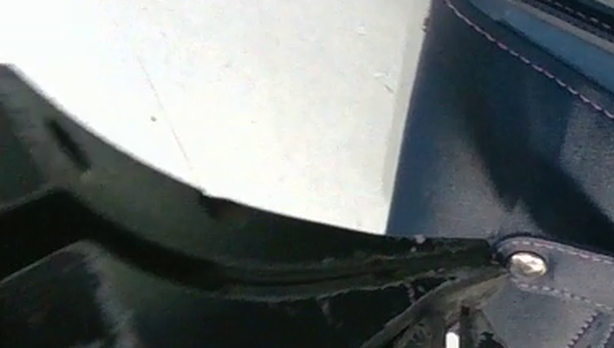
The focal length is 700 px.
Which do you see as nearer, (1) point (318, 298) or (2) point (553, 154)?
(1) point (318, 298)

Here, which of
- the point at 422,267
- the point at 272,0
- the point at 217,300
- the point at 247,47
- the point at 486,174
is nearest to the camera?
the point at 217,300

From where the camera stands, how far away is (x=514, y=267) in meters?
0.164

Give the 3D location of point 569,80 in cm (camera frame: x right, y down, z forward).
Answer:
(5.5, -2.0, 14.1)

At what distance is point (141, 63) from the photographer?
306mm

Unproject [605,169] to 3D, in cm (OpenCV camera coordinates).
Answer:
(6.4, -0.2, 14.3)

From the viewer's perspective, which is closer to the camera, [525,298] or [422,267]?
[422,267]

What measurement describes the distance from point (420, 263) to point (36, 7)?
0.857ft

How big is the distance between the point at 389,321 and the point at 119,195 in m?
0.054

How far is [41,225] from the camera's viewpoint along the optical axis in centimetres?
8.4

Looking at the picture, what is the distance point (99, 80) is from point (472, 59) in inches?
8.88

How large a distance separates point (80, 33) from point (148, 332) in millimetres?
274

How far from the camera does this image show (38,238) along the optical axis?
3.34 inches

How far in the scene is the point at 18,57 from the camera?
393mm

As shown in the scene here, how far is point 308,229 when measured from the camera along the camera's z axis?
132 mm

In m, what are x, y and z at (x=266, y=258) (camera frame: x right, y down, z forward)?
(-0.006, 0.014, 0.117)

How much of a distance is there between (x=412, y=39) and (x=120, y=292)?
0.132 metres

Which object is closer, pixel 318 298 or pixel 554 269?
pixel 318 298

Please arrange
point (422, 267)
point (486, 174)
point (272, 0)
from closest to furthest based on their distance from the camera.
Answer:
point (422, 267) < point (486, 174) < point (272, 0)

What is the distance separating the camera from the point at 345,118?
0.229 metres

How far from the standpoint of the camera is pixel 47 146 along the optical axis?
0.087 m

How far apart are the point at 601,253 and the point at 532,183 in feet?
0.076

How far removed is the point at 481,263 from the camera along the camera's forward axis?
6.20 inches
